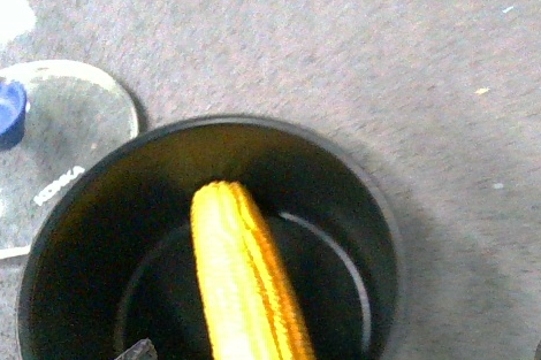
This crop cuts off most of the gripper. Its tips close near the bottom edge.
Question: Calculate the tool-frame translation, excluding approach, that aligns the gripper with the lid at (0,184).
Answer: Left by 22.8 centimetres; down by 5.4 centimetres.

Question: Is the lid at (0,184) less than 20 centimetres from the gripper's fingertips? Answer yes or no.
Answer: No.

